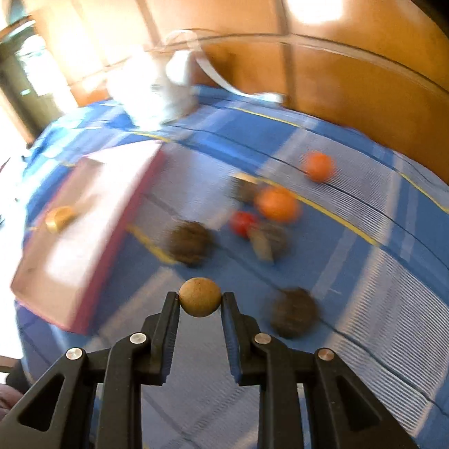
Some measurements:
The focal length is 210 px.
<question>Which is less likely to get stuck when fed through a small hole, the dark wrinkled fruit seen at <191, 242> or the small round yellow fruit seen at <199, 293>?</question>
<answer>the small round yellow fruit</answer>
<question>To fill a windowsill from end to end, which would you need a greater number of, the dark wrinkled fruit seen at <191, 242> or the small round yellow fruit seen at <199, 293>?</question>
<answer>the small round yellow fruit</answer>
